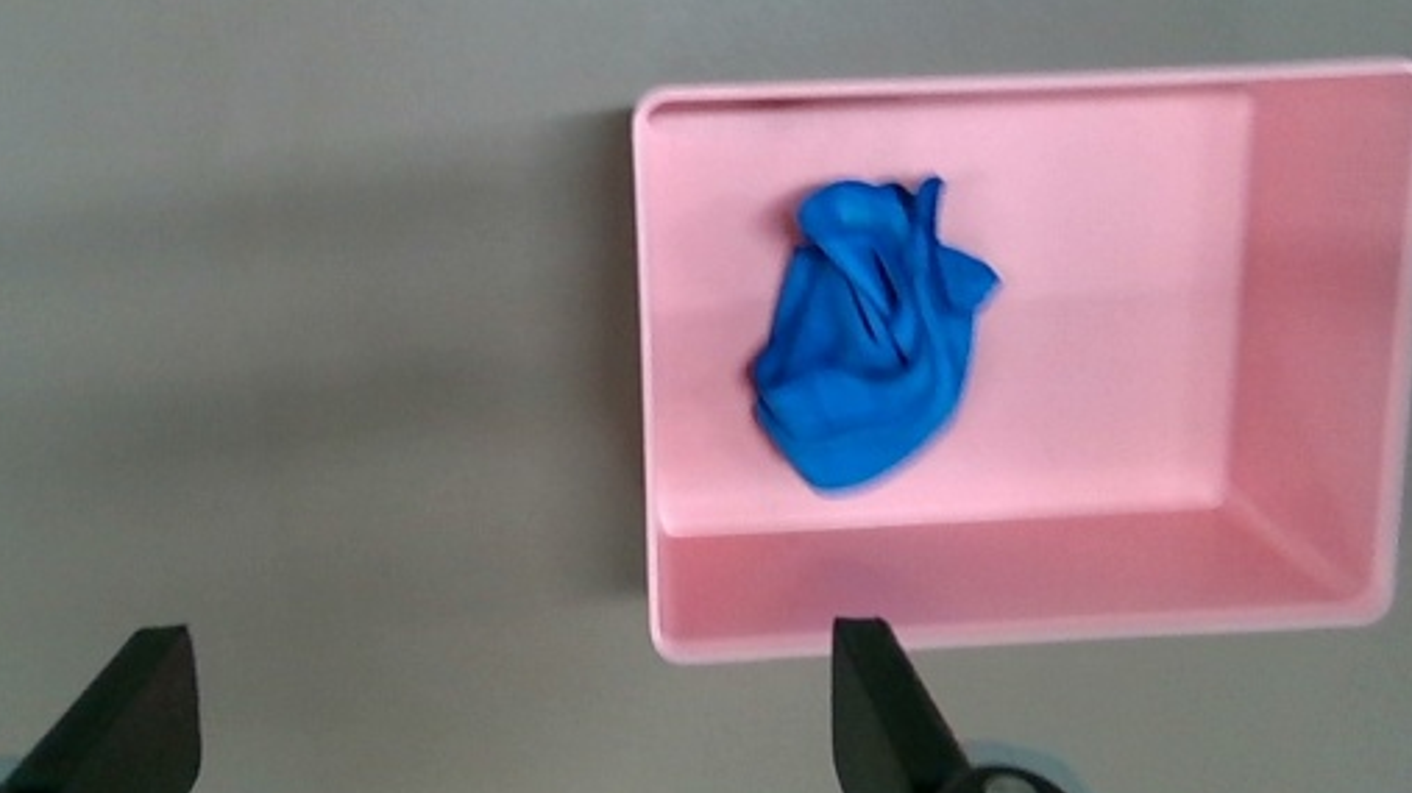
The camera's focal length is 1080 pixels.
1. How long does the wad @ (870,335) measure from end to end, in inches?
Estimated 6.0 inches.
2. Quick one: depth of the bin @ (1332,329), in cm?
Close to 48.5 centimeters.
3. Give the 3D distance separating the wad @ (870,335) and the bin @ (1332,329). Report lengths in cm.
approx 20.9 centimeters
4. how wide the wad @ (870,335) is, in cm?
Close to 9.6 centimeters.
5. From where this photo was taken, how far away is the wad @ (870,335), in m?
Around 0.494 meters.
